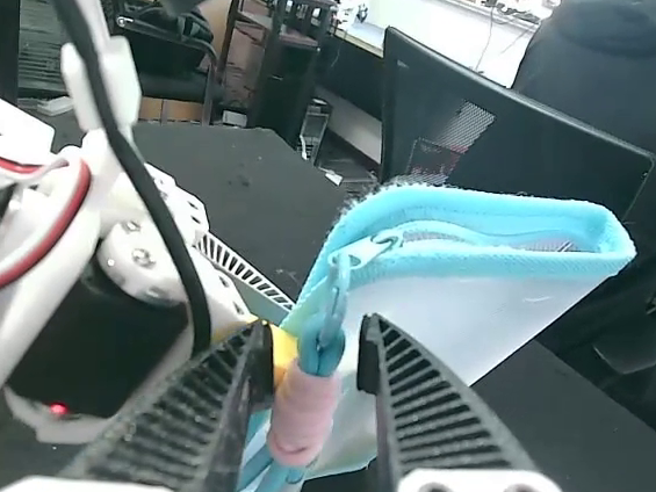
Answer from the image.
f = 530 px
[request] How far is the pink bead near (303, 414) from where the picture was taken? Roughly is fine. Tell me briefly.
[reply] The camera sees the pink bead near (303, 414) at a depth of 14 cm.
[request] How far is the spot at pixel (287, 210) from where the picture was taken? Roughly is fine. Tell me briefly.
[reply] The camera sees the spot at pixel (287, 210) at a depth of 54 cm.
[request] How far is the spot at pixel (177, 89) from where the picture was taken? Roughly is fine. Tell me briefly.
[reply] The camera sees the spot at pixel (177, 89) at a depth of 175 cm.
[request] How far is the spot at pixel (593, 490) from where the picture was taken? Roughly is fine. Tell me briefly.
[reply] The camera sees the spot at pixel (593, 490) at a depth of 36 cm.
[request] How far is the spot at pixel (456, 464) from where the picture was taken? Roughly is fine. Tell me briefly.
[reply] The camera sees the spot at pixel (456, 464) at a depth of 8 cm.
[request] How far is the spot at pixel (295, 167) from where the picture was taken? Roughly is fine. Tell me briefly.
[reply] The camera sees the spot at pixel (295, 167) at a depth of 63 cm.
